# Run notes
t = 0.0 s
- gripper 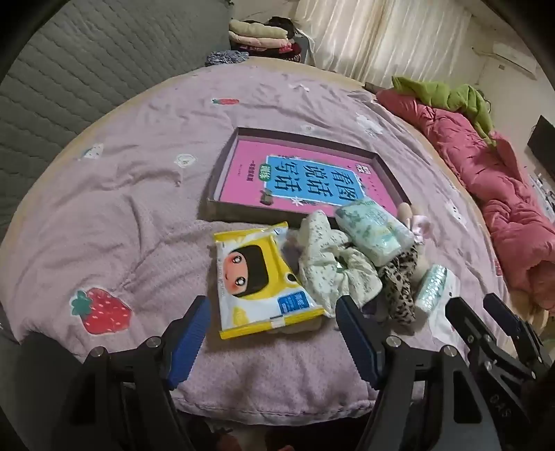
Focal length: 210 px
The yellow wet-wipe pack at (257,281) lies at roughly 166 mm from the camera.
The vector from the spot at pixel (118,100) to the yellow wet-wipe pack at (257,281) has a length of 720 mm.
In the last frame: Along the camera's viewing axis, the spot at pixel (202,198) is 271 mm out.
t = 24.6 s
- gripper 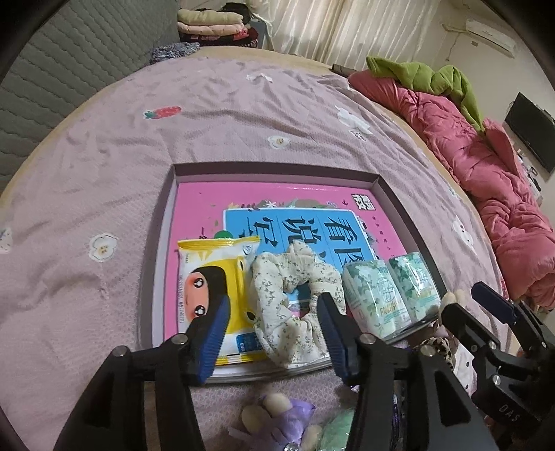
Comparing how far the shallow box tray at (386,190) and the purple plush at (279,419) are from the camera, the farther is the shallow box tray.
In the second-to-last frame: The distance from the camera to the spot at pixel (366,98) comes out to 708 mm.
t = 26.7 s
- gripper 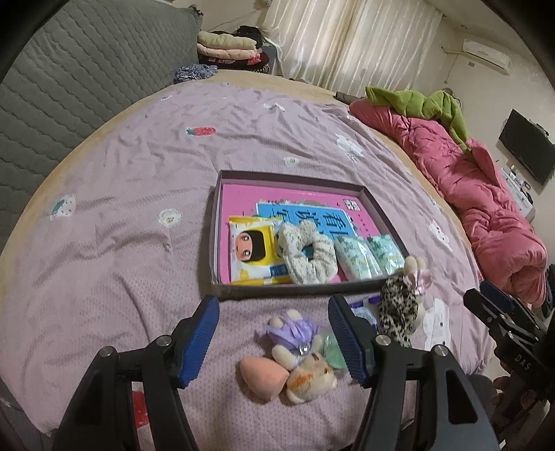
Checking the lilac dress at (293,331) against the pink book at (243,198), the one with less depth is the lilac dress.
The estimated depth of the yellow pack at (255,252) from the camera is 261 mm.
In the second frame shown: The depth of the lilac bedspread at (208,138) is 294 mm.
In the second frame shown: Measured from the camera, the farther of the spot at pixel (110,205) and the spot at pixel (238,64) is the spot at pixel (238,64).
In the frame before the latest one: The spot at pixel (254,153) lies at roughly 296 mm from the camera.
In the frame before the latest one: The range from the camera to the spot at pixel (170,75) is 419 mm.
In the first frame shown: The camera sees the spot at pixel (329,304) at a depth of 159 mm.
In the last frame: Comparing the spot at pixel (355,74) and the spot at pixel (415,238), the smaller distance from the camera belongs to the spot at pixel (415,238).
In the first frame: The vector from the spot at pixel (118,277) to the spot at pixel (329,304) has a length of 214 mm.
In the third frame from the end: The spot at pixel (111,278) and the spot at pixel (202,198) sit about 156 mm from each other.
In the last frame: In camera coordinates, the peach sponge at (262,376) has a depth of 168 mm.
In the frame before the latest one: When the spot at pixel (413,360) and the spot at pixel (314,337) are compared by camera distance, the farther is the spot at pixel (314,337).
